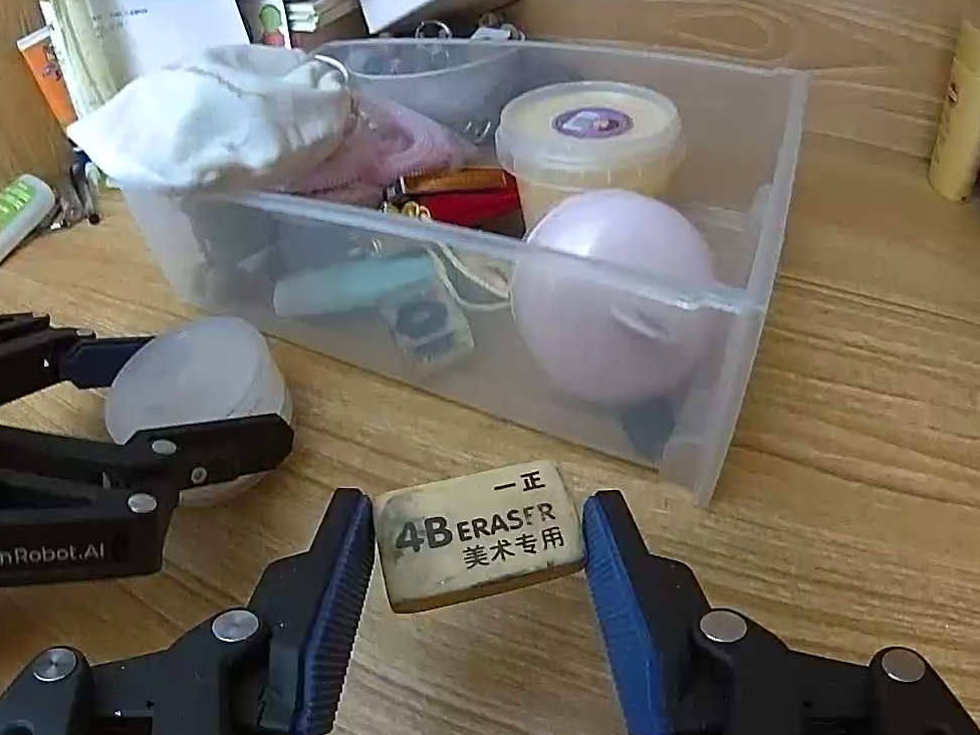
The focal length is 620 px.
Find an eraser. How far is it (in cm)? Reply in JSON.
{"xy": [502, 529], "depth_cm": 11.6}
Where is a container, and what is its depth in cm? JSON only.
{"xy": [569, 140], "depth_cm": 20.1}
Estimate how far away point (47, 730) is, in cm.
5.0
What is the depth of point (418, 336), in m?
0.193
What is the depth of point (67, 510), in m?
0.115
